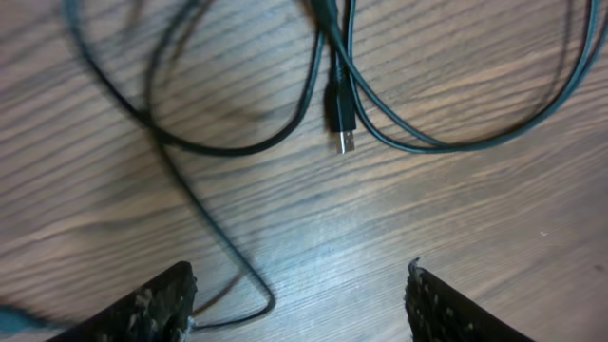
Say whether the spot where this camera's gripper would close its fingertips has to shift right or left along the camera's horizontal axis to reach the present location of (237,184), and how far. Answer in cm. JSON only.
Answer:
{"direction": "left", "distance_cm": 4.0}

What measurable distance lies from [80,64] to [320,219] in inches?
6.19

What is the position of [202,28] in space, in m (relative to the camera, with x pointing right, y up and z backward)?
(-0.053, 0.074, -0.159)

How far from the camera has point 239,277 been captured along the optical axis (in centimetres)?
20.2

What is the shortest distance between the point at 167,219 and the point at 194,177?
3.1 centimetres

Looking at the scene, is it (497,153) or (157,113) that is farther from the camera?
(497,153)

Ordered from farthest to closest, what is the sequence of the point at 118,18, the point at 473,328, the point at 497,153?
the point at 497,153 > the point at 118,18 > the point at 473,328

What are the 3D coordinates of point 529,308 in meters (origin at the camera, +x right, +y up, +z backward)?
(0.195, -0.118, -0.264)

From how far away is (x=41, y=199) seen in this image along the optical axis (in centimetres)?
16.6

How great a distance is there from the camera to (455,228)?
0.740 ft

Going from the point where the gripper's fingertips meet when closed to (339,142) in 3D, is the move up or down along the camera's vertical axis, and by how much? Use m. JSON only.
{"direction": "up", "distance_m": 0.051}

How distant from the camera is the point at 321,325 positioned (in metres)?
0.225

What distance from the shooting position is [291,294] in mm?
213

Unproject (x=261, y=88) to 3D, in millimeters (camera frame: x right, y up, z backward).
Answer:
(-24, 46, -173)

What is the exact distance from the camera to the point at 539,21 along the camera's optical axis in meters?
0.195

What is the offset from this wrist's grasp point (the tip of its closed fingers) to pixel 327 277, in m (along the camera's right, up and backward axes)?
(0.016, -0.040, -0.120)

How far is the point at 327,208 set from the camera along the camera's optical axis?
0.659 ft

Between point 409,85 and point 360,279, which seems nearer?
point 409,85

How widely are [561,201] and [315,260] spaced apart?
20.0 centimetres

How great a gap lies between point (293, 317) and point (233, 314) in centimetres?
4.2

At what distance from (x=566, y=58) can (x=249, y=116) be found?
215mm

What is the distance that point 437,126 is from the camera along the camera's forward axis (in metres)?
0.201

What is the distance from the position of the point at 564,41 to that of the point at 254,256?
249 mm

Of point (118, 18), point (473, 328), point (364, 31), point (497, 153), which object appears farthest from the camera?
point (497, 153)

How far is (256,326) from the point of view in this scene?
0.214m

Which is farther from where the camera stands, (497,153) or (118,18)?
(497,153)

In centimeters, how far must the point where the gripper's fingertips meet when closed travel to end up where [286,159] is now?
10.1
